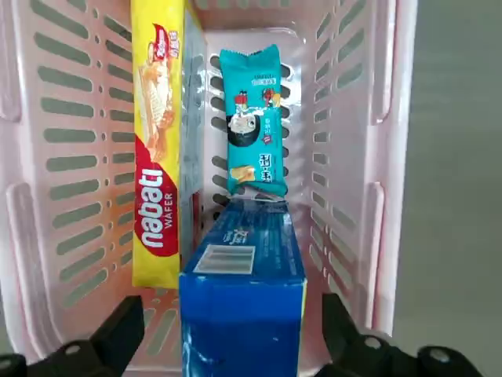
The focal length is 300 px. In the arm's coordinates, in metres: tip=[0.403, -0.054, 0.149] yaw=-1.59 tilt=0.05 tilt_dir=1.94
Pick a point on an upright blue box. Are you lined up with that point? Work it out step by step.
Upright blue box: at (243, 290)
Going straight down, the gripper lands at: (235, 296)
Error right in the picture ≈ 0.007 m
Error up in the picture ≈ 0.017 m
Picture right, in the arm's axes = (cos(yaw), sin(yaw)) = (cos(-1.59), sin(-1.59)) = (-0.019, -1.000)
Picture up, in the arm's axes = (-sin(yaw), cos(yaw)) = (1.000, -0.019)
Move = error right × picture right + error up × picture up = 0.007 × (-0.019, -1.000) + 0.017 × (1.000, -0.019) = (0.017, -0.007) m
Target = tip + move = (0.403, -0.054) + (0.017, -0.007) = (0.420, -0.061) m
Length of the move = √(0.017² + (-0.007)²) = 0.018 m
Lined up (within 0.02 m)? 0.018 < 0.02, so yes
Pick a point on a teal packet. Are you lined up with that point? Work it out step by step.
Teal packet: at (252, 129)
Going straight down, the gripper lands at: (235, 296)
Error right in the picture ≈ 0.005 m
Error up in the picture ≈ 0.090 m
Picture right, in the arm's axes = (cos(yaw), sin(yaw)) = (cos(-1.59), sin(-1.59)) = (-0.019, -1.000)
Picture up, in the arm's axes = (-sin(yaw), cos(yaw)) = (1.000, -0.019)
Move = error right × picture right + error up × picture up = 0.005 × (-0.019, -1.000) + 0.090 × (1.000, -0.019) = (0.090, -0.007) m
Target = tip + move = (0.403, -0.054) + (0.090, -0.007) = (0.493, -0.061) m
Length of the move = √(0.090² + (-0.007)²) = 0.090 m
Lined up (within 0.02 m)? 0.090 ≥ 0.02, so no
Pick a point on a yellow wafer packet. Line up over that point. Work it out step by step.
Yellow wafer packet: at (158, 158)
Going straight down, the gripper lands at: (235, 296)
Error right in the picture ≈ -0.054 m
Error up in the picture ≈ 0.069 m
Picture right, in the arm's axes = (cos(yaw), sin(yaw)) = (cos(-1.59), sin(-1.59)) = (-0.019, -1.000)
Picture up, in the arm's axes = (-sin(yaw), cos(yaw)) = (1.000, -0.019)
Move = error right × picture right + error up × picture up = -0.054 × (-0.019, -1.000) + 0.069 × (1.000, -0.019) = (0.070, 0.053) m
Target = tip + move = (0.403, -0.054) + (0.070, 0.053) = (0.473, -0.001) m
Length of the move = √(0.070² + 0.053²) = 0.088 m
Lined up already (within 0.02 m)? 0.088 ≥ 0.02, so no
